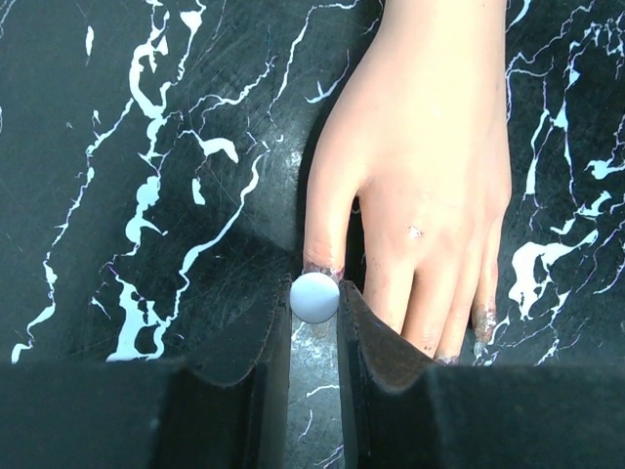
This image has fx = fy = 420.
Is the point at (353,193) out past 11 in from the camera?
no
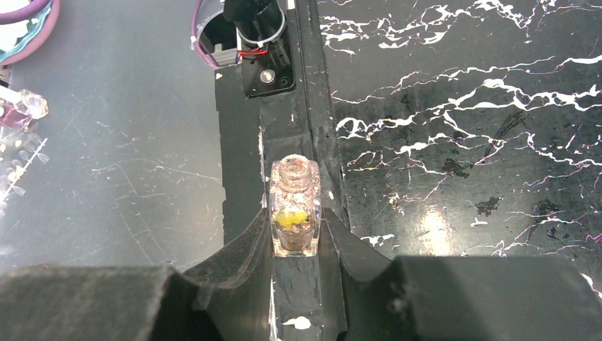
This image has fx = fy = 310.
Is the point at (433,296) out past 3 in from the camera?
no
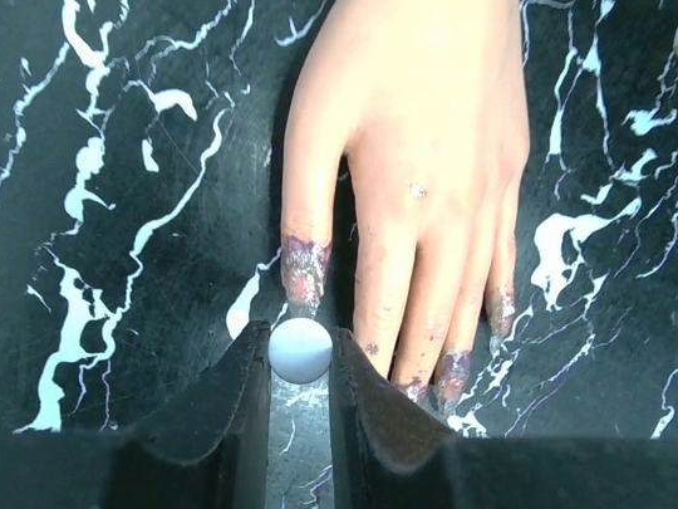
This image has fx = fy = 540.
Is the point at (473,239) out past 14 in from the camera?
no
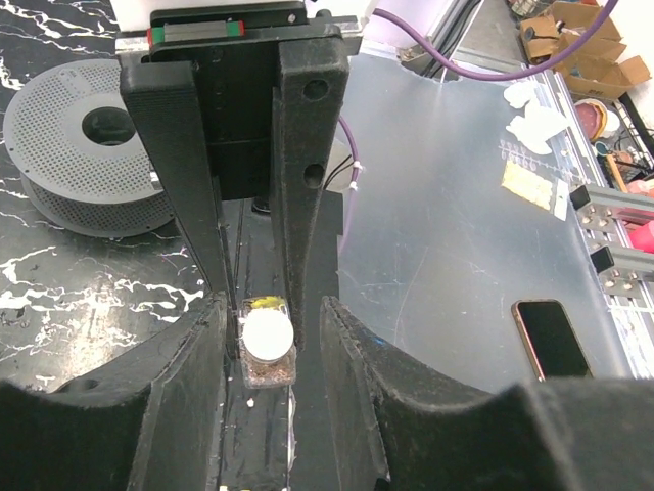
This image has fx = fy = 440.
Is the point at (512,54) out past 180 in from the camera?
no
